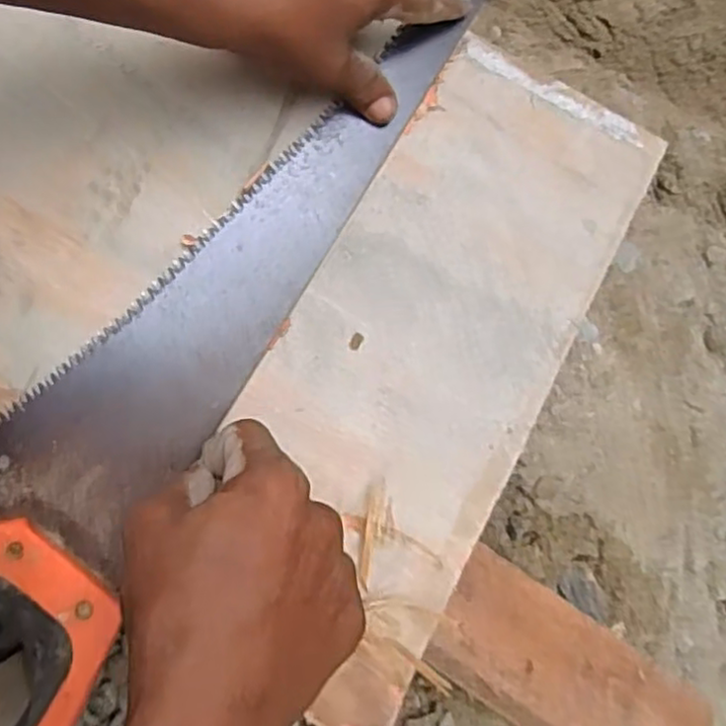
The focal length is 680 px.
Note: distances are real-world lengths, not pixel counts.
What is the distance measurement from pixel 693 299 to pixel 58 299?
1.275 ft

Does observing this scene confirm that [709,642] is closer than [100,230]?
No

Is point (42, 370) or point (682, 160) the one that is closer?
point (42, 370)

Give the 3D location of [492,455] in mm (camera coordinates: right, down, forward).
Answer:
(58, 39, 375)

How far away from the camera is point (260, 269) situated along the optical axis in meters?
0.345

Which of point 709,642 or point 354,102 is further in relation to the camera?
point 709,642

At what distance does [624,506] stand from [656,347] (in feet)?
0.311

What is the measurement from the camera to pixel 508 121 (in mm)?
386

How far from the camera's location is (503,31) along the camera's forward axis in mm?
456

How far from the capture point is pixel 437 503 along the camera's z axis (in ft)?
1.202

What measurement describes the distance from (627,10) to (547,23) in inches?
2.04

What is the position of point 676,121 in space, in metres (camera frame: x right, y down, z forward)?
(0.202, -0.165, 0.479)

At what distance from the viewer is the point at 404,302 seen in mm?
368

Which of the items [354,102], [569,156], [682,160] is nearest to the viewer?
[354,102]

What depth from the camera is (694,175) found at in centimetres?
48.8

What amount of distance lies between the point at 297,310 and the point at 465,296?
0.089 m

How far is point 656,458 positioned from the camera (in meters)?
0.470

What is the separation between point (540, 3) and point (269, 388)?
1.160ft

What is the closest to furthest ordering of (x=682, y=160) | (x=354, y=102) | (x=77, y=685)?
(x=77, y=685)
(x=354, y=102)
(x=682, y=160)

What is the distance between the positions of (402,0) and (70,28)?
18.3 cm

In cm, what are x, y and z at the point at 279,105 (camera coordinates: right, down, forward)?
(-4.5, -14.3, 35.4)

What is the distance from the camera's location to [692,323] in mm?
480

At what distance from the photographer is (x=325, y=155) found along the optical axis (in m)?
0.358
